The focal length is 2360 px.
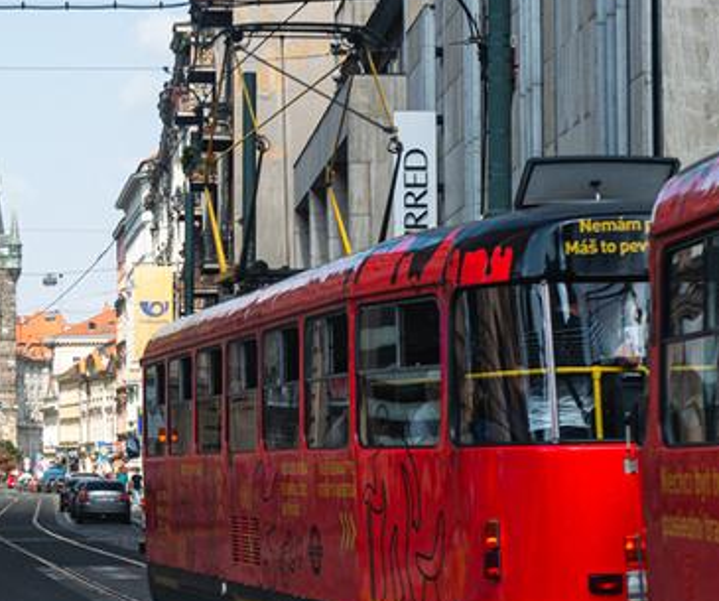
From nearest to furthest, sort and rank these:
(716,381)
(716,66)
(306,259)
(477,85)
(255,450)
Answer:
(716,381) < (255,450) < (716,66) < (477,85) < (306,259)

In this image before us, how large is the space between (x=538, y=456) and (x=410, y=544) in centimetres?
135

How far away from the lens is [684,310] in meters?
9.62

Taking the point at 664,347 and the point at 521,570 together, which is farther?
the point at 521,570

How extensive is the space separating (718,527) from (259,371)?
8.42m

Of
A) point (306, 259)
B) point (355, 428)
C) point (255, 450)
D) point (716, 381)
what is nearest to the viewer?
point (716, 381)

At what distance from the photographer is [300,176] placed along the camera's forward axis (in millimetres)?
58533

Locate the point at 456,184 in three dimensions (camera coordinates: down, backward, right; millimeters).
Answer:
(-1826, -37146, 1517)

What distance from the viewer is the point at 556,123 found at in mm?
30698

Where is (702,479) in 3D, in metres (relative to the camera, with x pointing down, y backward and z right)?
(0.70, -9.25, 1.35)

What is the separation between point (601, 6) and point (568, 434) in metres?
16.0

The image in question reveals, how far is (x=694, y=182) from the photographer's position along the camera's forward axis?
31.4 feet

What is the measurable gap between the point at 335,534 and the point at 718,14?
12.6 m

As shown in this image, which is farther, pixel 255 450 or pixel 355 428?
pixel 255 450

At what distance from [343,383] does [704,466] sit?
5665mm

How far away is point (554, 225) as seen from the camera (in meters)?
12.5

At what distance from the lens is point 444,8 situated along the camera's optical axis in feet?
125

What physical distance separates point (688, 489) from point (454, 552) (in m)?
3.33

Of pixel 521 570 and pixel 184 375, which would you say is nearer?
pixel 521 570

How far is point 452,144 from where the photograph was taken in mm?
37506

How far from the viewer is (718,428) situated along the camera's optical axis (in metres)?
9.14

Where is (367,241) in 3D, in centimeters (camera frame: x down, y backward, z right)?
(-121, -4840, 16)

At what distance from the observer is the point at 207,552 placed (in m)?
19.0
